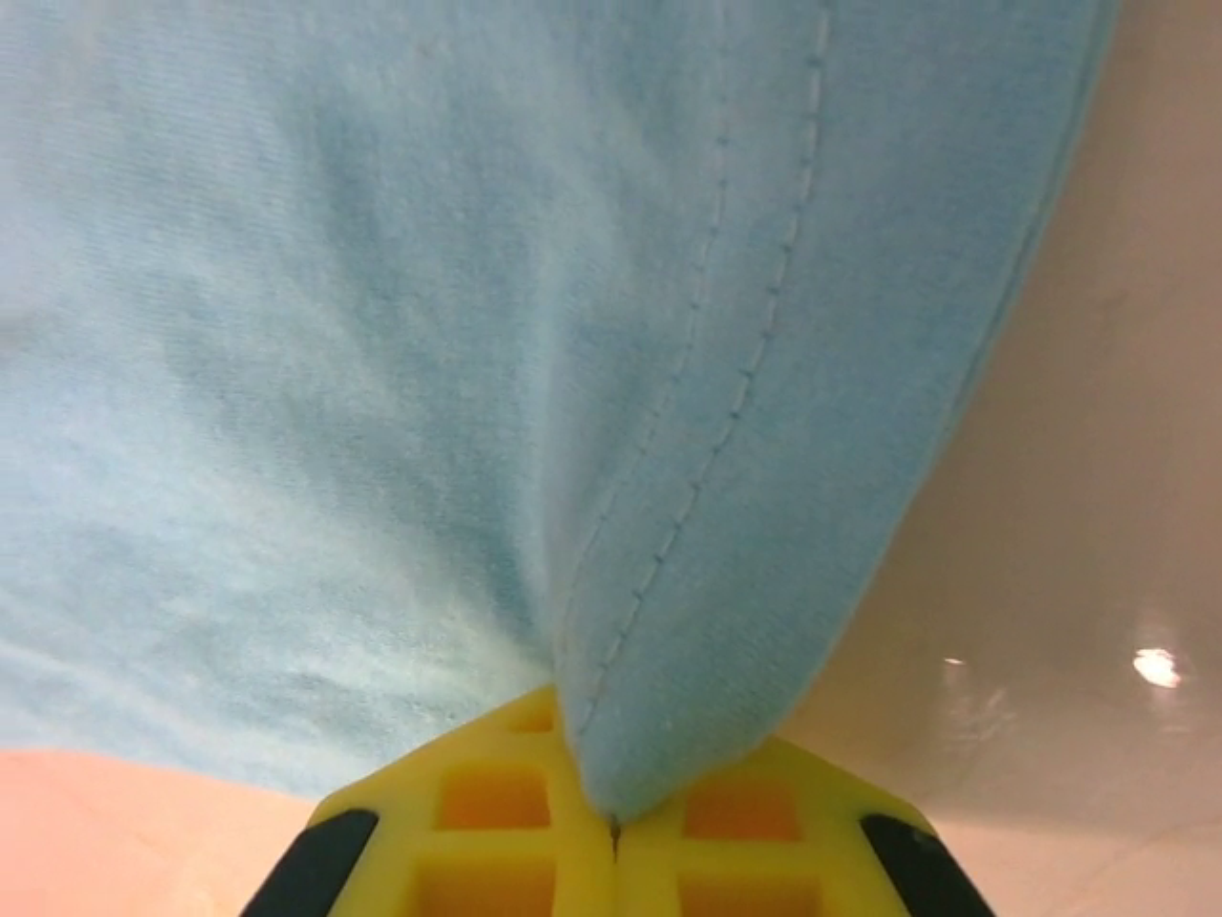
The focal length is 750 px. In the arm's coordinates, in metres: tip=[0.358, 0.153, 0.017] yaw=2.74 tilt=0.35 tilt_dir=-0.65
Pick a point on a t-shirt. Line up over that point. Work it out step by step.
T-shirt: at (726, 478)
Spot straight below the gripper: (636, 690)
Offset right in the picture ≈ 0.011 m
Offset up in the picture ≈ 0.035 m
Picture right, in the arm's axes = (cos(yaw), sin(yaw)) = (cos(2.74), sin(2.74)) = (-0.920, 0.391)
Picture up, in the arm's axes = (-sin(yaw), cos(yaw)) = (-0.391, -0.920)
Move = offset right · picture right + offset up · picture up = 0.011 · (-0.920, 0.391) + 0.035 · (-0.391, -0.920) = (-0.024, -0.028) m
New position = tip + move = (0.358, 0.153) + (-0.024, -0.028) = (0.334, 0.125) m
Length of the move = √((-0.024)² + (-0.028)²) = 0.037 m
Already lined up (within 0.02 m)? 0.037 ≥ 0.02, so no
